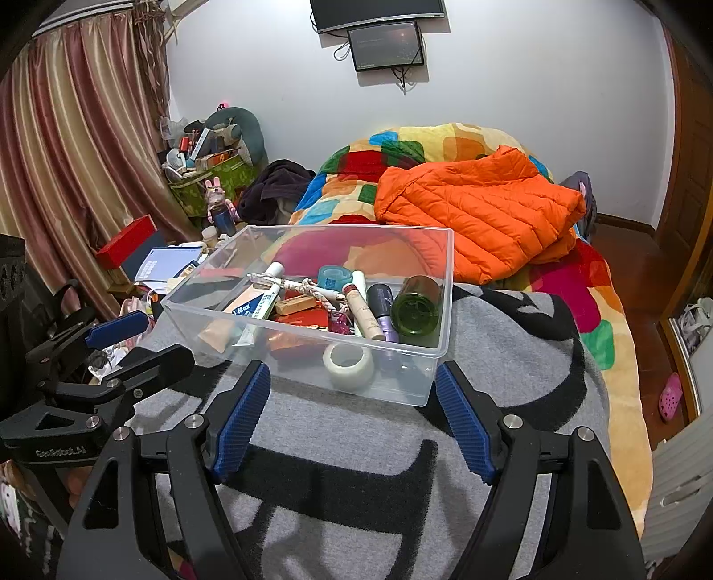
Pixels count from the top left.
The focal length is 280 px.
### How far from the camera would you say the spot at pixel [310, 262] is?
34.0 centimeters.

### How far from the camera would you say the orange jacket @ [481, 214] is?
45.1 centimeters.

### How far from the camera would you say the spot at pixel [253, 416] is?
9.0 centimeters.

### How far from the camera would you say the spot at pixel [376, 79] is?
124.9 centimeters.

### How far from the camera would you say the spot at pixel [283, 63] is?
125.0 centimeters.

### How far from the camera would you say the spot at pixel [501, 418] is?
7.3 centimeters.

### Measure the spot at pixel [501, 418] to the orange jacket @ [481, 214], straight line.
46.5 centimeters.

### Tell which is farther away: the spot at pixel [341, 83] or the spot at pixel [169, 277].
The spot at pixel [341, 83].

